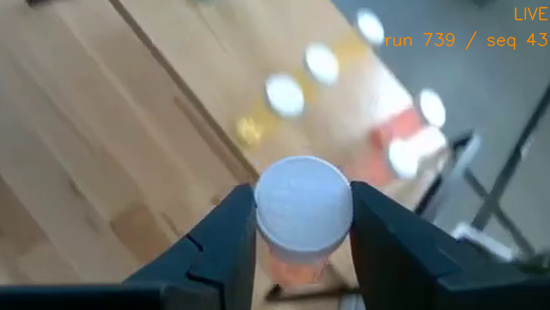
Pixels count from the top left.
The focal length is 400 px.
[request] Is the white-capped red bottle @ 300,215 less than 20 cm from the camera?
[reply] yes
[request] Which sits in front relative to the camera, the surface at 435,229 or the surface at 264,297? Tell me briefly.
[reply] the surface at 435,229
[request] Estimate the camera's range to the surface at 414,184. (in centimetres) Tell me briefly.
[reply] Somewhere near 36.4 cm.
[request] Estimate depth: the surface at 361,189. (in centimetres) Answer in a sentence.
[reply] The depth is 10.2 cm.
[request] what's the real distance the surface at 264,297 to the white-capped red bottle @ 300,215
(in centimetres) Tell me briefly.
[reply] Roughly 34.8 cm.
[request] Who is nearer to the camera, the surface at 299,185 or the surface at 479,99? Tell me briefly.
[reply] The surface at 299,185.
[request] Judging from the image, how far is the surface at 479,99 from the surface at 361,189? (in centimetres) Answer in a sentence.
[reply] The distance is about 254.2 cm.
